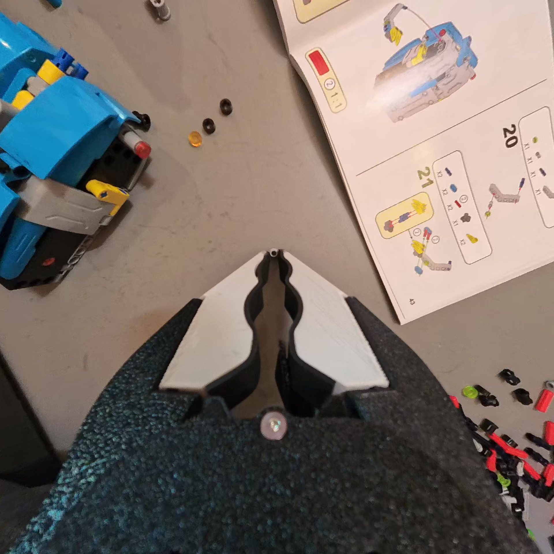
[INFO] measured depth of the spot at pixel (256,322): 16.4 cm
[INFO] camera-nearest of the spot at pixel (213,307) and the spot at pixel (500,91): The spot at pixel (213,307)
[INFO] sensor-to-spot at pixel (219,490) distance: 4.2 cm
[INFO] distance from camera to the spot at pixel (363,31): 13.0 cm
